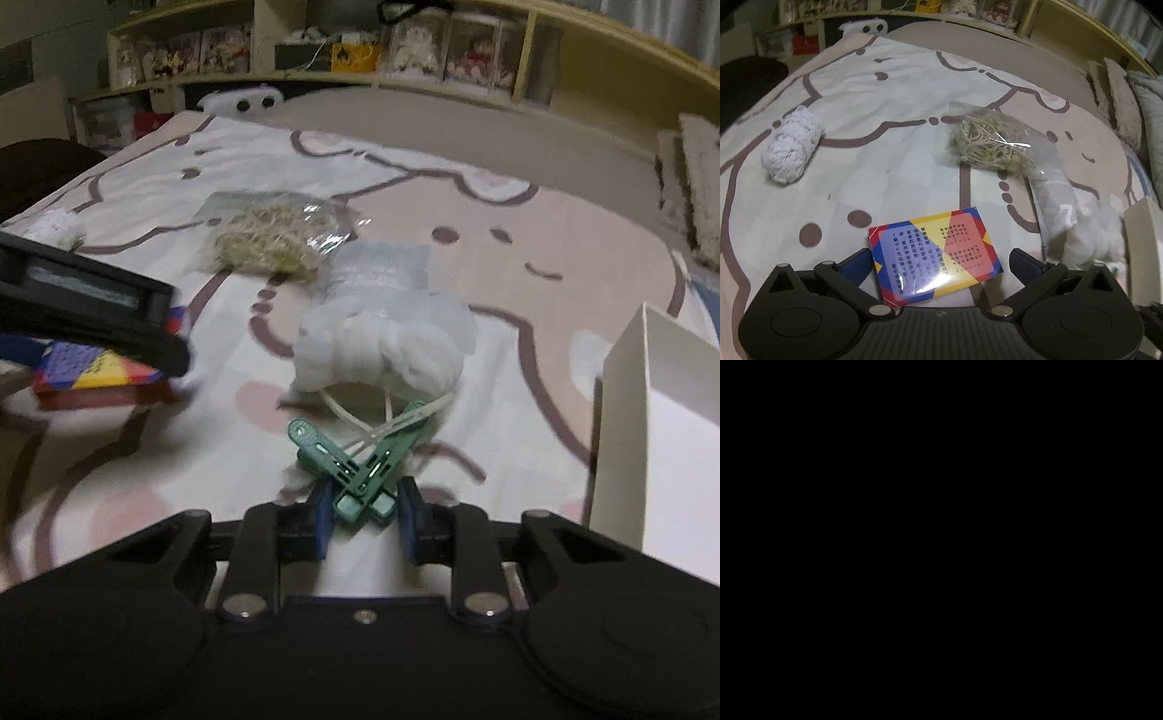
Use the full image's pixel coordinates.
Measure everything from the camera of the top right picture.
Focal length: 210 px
Between the cartoon-print bedspread at (886, 97) and the spot at (1031, 350), what's closest to the camera? Answer: spot at (1031, 350)
Judging by depth only, is the spot at (1014, 137) nearer to the viewer than the white yarn ball at (791, 148)? (Y/N) Answer: N
How much depth separates the spot at (980, 116) from the spot at (1009, 99), in millimetres? Leave out the unit. Answer: 93
Let me check the distance from the spot at (980, 116) to the spot at (920, 155). Give it in millimetres. Leave out the unit. Answer: 83
Is the spot at (846, 80) farther from the camera than the spot at (973, 175), or is it the other way around? Answer: spot at (846, 80)
What's the as-the-crow-flies distance from the spot at (973, 175) to the white yarn ball at (791, 148), in millimetres? Leave out the unit. Answer: 176
how far the cartoon-print bedspread at (886, 97) from the spot at (1009, 99)
Give it in millimetres. Leave out the unit. Answer: 203
